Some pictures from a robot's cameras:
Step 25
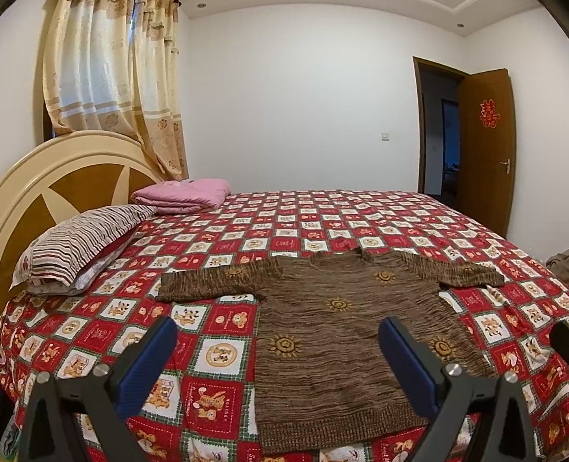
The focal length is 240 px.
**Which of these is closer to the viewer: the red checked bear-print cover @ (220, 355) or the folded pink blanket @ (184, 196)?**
The red checked bear-print cover.

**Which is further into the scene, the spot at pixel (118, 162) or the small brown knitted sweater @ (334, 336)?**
The spot at pixel (118, 162).

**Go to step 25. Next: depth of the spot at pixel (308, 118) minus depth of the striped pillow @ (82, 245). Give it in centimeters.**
165.4 cm.

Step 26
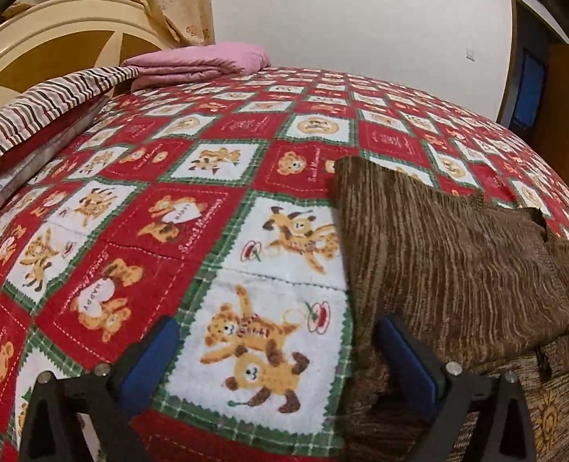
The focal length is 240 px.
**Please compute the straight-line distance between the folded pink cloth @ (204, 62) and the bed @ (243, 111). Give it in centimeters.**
47.7 cm.

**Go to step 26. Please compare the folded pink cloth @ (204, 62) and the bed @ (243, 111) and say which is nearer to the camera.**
The bed.

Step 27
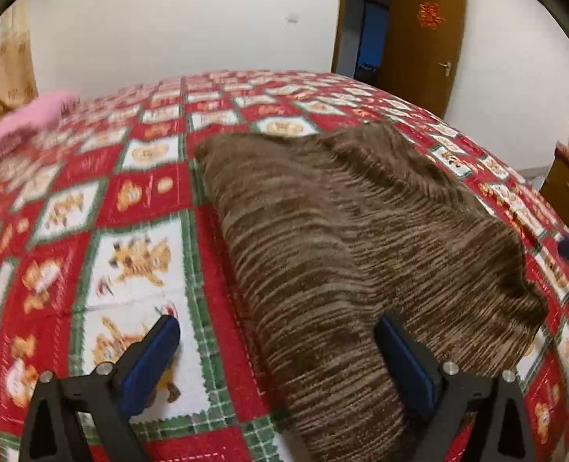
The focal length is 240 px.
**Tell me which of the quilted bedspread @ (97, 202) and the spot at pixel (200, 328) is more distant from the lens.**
The quilted bedspread @ (97, 202).

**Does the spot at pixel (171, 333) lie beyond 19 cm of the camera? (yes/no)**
No.

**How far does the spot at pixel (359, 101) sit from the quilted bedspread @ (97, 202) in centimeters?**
57.5 cm.

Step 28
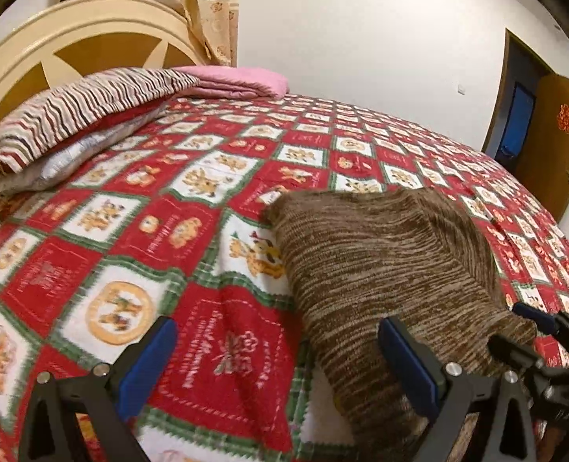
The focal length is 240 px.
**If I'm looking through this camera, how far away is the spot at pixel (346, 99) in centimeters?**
174.4 cm.

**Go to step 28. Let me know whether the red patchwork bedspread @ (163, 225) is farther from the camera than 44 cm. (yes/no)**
No.

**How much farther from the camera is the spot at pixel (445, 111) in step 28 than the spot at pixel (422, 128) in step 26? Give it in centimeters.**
127.5 cm.

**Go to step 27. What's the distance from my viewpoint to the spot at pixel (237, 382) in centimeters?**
9.9 cm.

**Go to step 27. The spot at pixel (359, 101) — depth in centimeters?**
51.6 cm.

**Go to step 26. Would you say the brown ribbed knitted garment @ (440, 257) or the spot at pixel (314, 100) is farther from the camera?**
The spot at pixel (314, 100).

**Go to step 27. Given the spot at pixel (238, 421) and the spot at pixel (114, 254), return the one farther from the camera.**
The spot at pixel (114, 254).

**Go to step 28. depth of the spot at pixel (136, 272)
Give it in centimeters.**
15.2 cm.

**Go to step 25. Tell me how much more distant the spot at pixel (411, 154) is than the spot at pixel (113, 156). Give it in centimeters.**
122.8 cm.

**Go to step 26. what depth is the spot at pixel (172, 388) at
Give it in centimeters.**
7.6 cm.

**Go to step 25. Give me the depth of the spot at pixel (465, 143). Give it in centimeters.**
229.5 cm.

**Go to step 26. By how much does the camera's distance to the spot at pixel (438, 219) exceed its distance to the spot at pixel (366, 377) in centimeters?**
6.7 cm.

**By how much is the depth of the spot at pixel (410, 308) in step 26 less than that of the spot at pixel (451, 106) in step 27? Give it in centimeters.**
153.8 cm.

